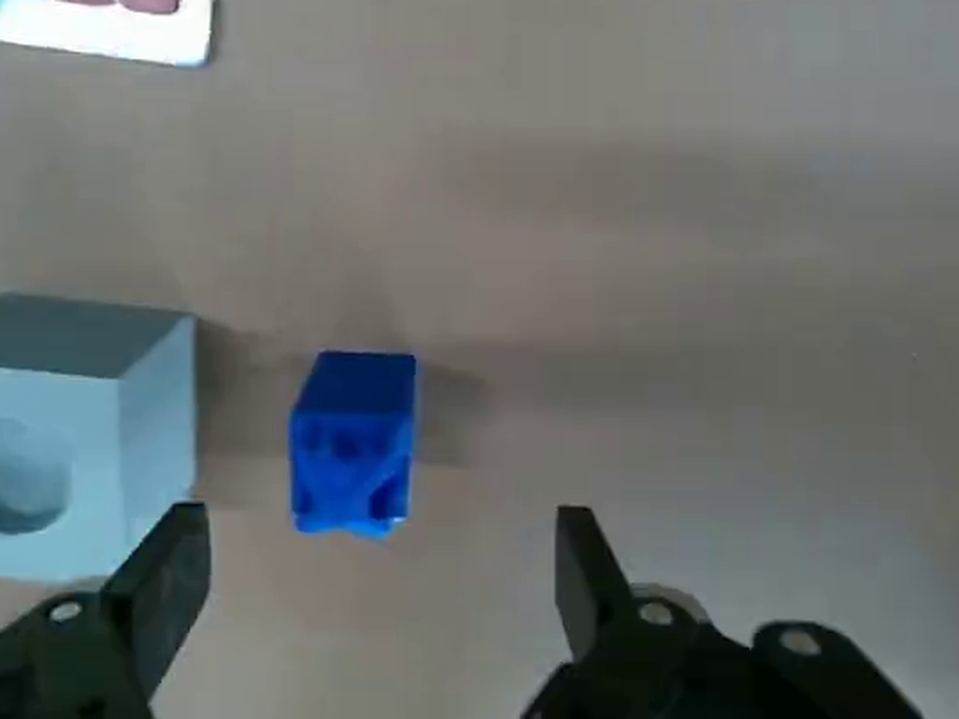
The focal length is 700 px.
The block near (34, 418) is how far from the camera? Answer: 25.3 cm.
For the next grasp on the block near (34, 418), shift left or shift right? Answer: Left.
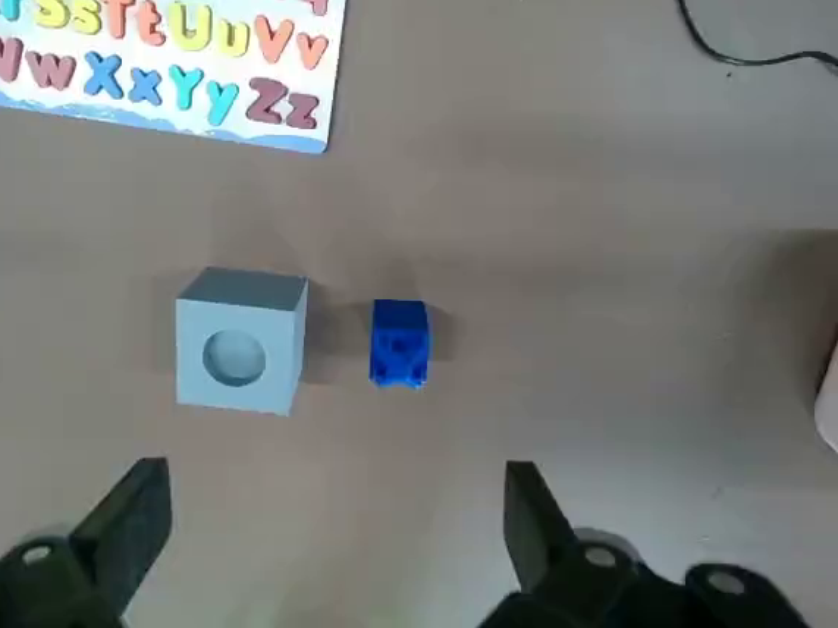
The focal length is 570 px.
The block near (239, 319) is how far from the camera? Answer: 43.2 cm.
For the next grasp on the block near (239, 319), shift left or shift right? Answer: Left.
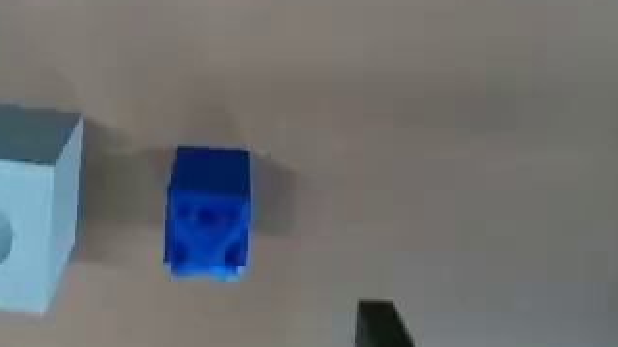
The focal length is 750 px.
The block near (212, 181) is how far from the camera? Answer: 41.9 cm.
